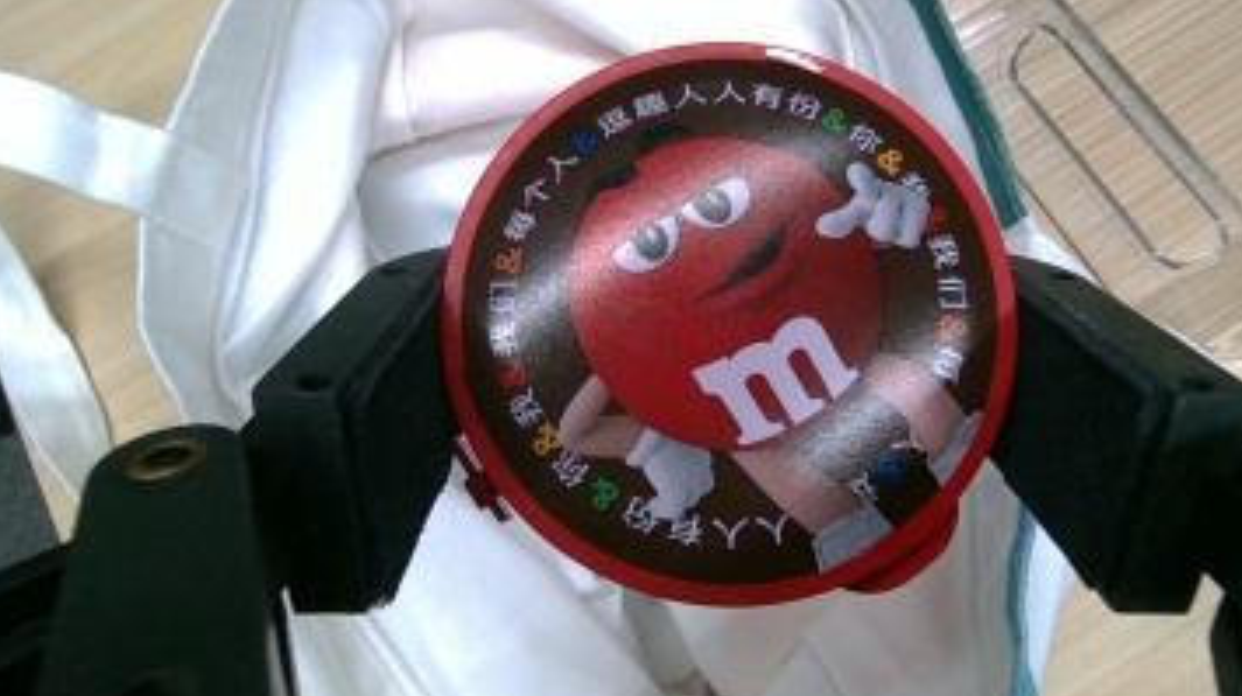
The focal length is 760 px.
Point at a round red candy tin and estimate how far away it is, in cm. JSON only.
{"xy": [725, 330], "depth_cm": 7.8}
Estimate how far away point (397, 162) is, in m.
0.29
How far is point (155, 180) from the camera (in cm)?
20.1
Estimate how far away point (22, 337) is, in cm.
28.7
